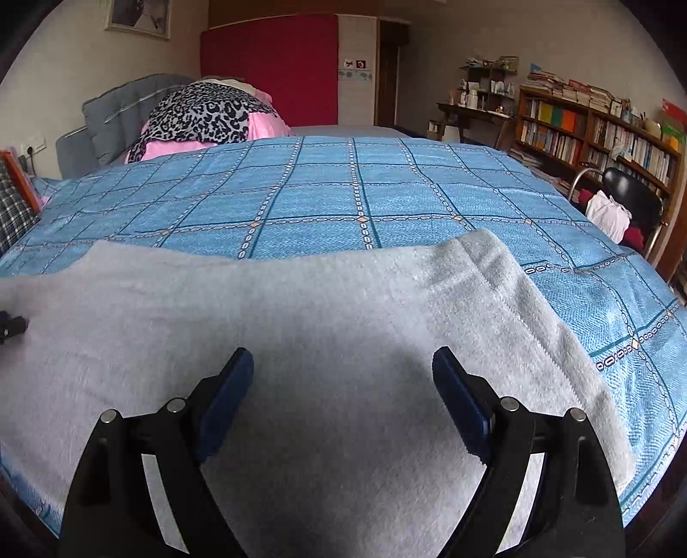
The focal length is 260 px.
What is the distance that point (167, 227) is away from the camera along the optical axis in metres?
0.309

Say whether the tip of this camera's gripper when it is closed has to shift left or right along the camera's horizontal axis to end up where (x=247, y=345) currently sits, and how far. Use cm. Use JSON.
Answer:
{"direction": "left", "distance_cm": 5.5}

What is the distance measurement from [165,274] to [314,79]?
356.3 centimetres

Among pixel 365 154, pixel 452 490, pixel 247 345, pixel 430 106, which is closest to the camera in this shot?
pixel 452 490

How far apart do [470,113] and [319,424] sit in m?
3.233

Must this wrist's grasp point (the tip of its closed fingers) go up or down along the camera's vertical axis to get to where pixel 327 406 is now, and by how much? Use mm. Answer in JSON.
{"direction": "down", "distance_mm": 23}

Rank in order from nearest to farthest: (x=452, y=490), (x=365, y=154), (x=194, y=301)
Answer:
(x=452, y=490), (x=194, y=301), (x=365, y=154)

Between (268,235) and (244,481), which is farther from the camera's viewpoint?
(268,235)

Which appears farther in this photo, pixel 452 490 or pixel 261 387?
pixel 261 387

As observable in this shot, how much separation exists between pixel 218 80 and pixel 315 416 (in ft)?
7.277

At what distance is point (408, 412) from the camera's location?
110 millimetres

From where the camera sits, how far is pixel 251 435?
0.102m

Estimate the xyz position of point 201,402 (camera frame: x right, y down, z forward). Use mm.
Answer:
(-45, 39, 70)

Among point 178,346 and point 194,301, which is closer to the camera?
point 178,346

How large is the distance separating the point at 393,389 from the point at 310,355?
0.048 metres

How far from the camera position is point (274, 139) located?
0.617 metres

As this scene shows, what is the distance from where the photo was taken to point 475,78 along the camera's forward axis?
7.266 ft

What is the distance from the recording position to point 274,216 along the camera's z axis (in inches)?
12.75

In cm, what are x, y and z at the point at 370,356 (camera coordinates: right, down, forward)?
(1.6, 4.1, 13.8)

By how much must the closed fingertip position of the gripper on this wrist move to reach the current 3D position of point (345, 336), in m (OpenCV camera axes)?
(0.002, -0.005, 0.021)

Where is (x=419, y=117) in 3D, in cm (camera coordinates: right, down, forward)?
(131.7, -273.3, 366.7)

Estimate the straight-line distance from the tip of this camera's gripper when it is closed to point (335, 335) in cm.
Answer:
2.2

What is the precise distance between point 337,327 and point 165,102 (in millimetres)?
1742

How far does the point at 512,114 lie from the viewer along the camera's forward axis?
6.074 feet

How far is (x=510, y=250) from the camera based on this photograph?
10.13 inches

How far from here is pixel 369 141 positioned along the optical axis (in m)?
0.625

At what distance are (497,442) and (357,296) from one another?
5.10 inches
